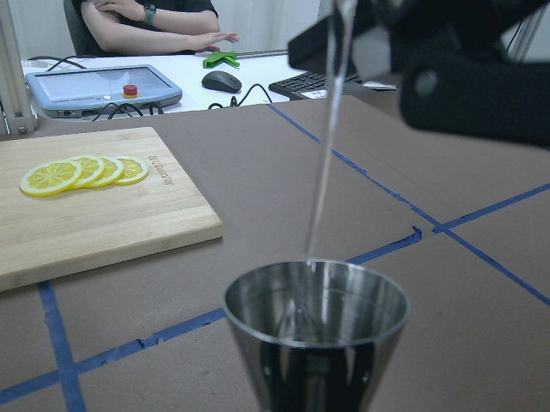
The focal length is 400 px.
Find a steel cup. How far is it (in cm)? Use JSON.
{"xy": [318, 325], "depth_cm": 14.5}
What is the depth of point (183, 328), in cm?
30.4
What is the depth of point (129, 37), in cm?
115.1
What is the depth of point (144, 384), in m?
0.263
